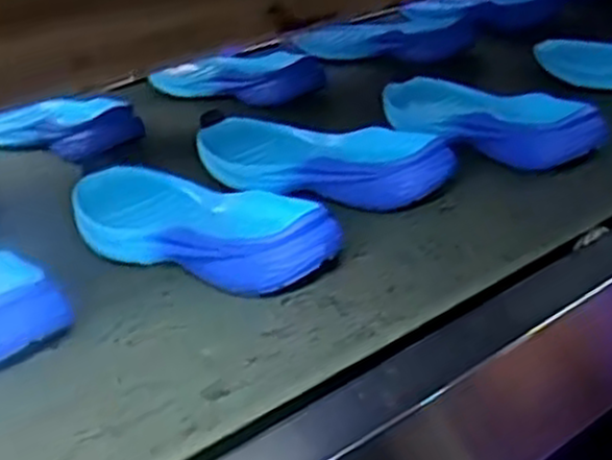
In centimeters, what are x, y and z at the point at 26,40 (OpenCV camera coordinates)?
(-4.8, -3.3, 14.7)

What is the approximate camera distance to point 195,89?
0.995 m

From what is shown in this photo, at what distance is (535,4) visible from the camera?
1.041 m

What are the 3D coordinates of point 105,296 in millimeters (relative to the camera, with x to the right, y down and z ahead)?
(-133, 44, 563)

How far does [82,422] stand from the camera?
43.7cm

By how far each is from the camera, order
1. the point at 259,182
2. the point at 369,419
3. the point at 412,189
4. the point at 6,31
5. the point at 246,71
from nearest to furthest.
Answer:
the point at 6,31 < the point at 369,419 < the point at 412,189 < the point at 259,182 < the point at 246,71

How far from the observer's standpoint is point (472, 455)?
987mm

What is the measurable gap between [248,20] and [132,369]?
34.3 cm

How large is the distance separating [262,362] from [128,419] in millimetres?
77

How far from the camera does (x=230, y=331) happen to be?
0.499m

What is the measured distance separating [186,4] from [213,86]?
83.3 cm

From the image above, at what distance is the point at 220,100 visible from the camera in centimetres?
97.5

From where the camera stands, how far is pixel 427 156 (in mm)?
609

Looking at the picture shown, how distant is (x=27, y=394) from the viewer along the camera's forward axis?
1.539ft

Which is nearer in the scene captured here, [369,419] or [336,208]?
[369,419]

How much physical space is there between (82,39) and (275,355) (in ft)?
1.093

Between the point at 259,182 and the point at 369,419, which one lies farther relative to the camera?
the point at 259,182

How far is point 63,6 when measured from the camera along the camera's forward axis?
0.148 m

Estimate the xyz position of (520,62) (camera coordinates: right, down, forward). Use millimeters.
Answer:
(247, -193, 945)

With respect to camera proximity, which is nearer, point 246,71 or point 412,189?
point 412,189

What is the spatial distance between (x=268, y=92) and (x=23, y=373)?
50.7cm

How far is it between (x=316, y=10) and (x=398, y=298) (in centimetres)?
35.0

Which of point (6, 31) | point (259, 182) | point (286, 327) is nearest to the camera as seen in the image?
point (6, 31)
